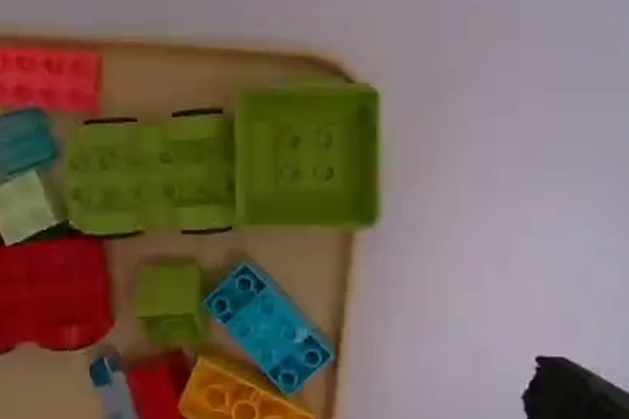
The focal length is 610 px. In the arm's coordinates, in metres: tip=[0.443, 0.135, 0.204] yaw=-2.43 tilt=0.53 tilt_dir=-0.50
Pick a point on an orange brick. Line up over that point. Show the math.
Orange brick: at (248, 408)
Where the gripper would land: (324, 256)
Offset right in the picture: about -0.038 m
Offset up in the picture: about -0.074 m
Picture right, in the arm's axes = (cos(yaw), sin(yaw)) = (cos(-2.43), sin(-2.43)) = (-0.757, -0.653)
Picture up, in the arm's axes = (-sin(yaw), cos(yaw)) = (0.653, -0.757)
Move = offset right * picture right + offset up * picture up = -0.038 * (-0.757, -0.653) + (-0.074) * (0.653, -0.757) = (-0.020, 0.081) m
Goal = tip + move = (0.443, 0.135) + (-0.020, 0.081) = (0.423, 0.216) m
Distance to move = sqrt((-0.020)^2 + 0.081^2) = 0.083 m
Already lined up (within 0.02 m)? 0.083 >= 0.02, so no
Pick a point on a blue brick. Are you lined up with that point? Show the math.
Blue brick: at (268, 327)
Where the gripper would land: (324, 256)
Offset right in the picture: about -0.027 m
Offset up in the picture: about -0.034 m
Picture right, in the arm's axes = (cos(yaw), sin(yaw)) = (cos(-2.43), sin(-2.43)) = (-0.757, -0.653)
Picture up, in the arm's axes = (-sin(yaw), cos(yaw)) = (0.653, -0.757)
Move = offset right * picture right + offset up * picture up = -0.027 * (-0.757, -0.653) + (-0.034) * (0.653, -0.757) = (-0.002, 0.043) m
Goal = tip + move = (0.443, 0.135) + (-0.002, 0.043) = (0.441, 0.178) m
Distance to move = sqrt((-0.002)^2 + 0.043^2) = 0.043 m
Lined up (within 0.02 m)? 0.043 >= 0.02, so no
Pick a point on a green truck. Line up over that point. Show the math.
Green truck: at (149, 175)
Where the gripper would land: (324, 256)
Offset right in the picture: about -0.084 m
Offset up in the picture: about 0.042 m
Picture right, in the arm's axes = (cos(yaw), sin(yaw)) = (cos(-2.43), sin(-2.43)) = (-0.757, -0.653)
Picture up, in the arm's axes = (-sin(yaw), cos(yaw)) = (0.653, -0.757)
Move = offset right * picture right + offset up * picture up = -0.084 * (-0.757, -0.653) + 0.042 * (0.653, -0.757) = (0.091, 0.023) m
Goal = tip + move = (0.443, 0.135) + (0.091, 0.023) = (0.534, 0.158) m
Distance to move = sqrt(0.091^2 + 0.023^2) = 0.094 m
Already lined up (within 0.02 m)? 0.094 >= 0.02, so no
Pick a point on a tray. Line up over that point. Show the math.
Tray: at (337, 333)
Where the gripper would land: (324, 256)
Offset right in the picture: about 0.006 m
Offset up in the picture: about -0.041 m
Picture right, in the arm's axes = (cos(yaw), sin(yaw)) = (cos(-2.43), sin(-2.43)) = (-0.757, -0.653)
Picture up, in the arm's axes = (-sin(yaw), cos(yaw)) = (0.653, -0.757)
Move = offset right * picture right + offset up * picture up = 0.006 * (-0.757, -0.653) + (-0.041) * (0.653, -0.757) = (-0.031, 0.027) m
Goal = tip + move = (0.443, 0.135) + (-0.031, 0.027) = (0.412, 0.162) m
Distance to move = sqrt((-0.031)^2 + 0.027^2) = 0.041 m
Already lined up (within 0.02 m)? 0.041 >= 0.02, so no
